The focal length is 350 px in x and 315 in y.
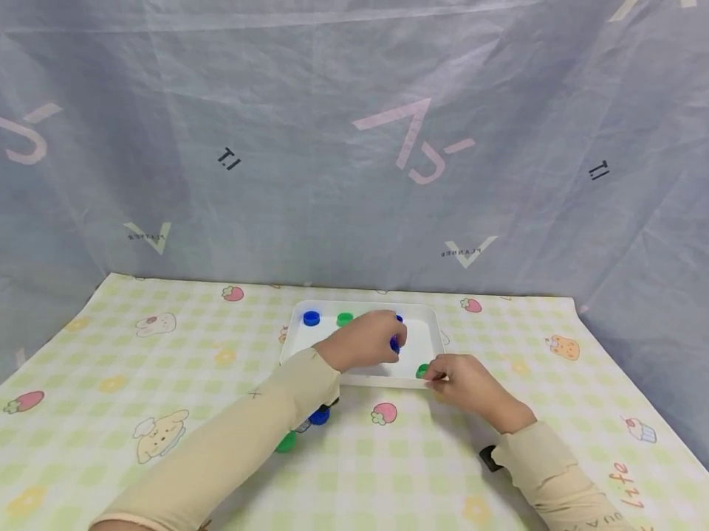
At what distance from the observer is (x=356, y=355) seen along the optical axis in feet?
1.428

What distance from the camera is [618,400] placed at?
1.826 feet

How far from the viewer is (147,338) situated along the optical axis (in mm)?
632

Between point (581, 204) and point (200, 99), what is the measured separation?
0.664 meters

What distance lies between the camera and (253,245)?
0.681m

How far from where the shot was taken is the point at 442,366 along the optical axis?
0.491m

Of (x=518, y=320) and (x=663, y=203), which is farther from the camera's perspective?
(x=518, y=320)

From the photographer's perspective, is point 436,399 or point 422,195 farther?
point 422,195

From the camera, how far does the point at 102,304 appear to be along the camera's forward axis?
701 mm

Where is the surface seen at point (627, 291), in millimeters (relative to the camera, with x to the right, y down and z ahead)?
(519, 55, 648)

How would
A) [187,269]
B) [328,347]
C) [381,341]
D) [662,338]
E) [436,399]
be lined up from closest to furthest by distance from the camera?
[328,347] < [381,341] < [436,399] < [662,338] < [187,269]

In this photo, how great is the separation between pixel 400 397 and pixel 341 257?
312mm

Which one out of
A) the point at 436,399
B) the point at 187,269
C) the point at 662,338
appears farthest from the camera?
the point at 187,269

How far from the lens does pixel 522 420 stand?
1.349 ft

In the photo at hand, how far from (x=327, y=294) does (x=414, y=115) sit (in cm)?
42.9

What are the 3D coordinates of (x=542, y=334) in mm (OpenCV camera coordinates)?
(374, 153, 686)

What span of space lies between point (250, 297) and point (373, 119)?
462mm

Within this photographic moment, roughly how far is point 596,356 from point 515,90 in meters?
0.544

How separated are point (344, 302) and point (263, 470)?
371 millimetres

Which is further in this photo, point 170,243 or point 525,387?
point 170,243

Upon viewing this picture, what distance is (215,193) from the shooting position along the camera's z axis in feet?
1.942

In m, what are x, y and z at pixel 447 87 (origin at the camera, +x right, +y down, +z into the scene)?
(0.129, -0.276, 0.482)

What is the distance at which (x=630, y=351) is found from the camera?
2.143ft
